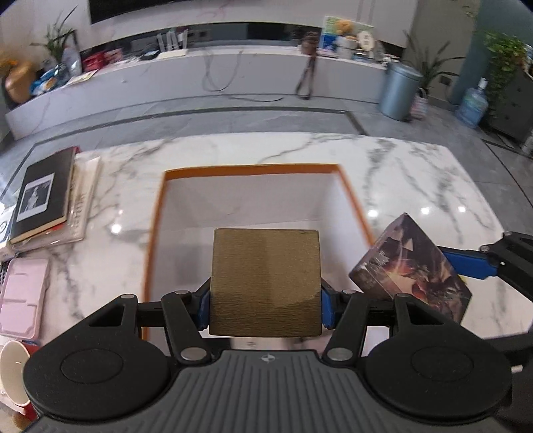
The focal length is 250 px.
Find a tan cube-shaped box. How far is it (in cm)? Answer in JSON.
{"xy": [266, 281], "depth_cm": 11.8}
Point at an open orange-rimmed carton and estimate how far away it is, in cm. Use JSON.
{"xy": [255, 169], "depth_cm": 28.2}
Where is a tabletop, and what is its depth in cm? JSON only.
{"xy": [416, 173], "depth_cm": 48.1}
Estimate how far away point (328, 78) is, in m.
1.44
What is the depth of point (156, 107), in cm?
136.4
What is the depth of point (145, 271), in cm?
19.0
